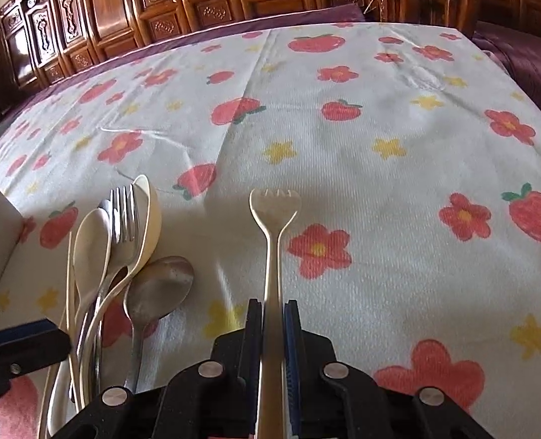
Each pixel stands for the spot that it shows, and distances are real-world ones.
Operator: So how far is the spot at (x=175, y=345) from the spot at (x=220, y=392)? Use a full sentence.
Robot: The spot at (x=175, y=345) and the spot at (x=220, y=392) sit about 0.086 meters from each other.
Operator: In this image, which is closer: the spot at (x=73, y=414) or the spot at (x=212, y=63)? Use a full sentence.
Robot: Comparing the spot at (x=73, y=414) with the spot at (x=212, y=63), the nearer to the camera is the spot at (x=73, y=414).
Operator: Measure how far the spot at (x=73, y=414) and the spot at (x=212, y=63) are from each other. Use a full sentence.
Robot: Taking depth into account, the spot at (x=73, y=414) and the spot at (x=212, y=63) are 0.430 meters apart.
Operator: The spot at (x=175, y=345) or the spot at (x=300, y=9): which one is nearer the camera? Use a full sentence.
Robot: Of the spot at (x=175, y=345) and the spot at (x=300, y=9), the one in front from the camera's view is the spot at (x=175, y=345).
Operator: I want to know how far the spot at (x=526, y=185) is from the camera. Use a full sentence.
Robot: In this image, the depth of the spot at (x=526, y=185) is roughly 0.167 meters.
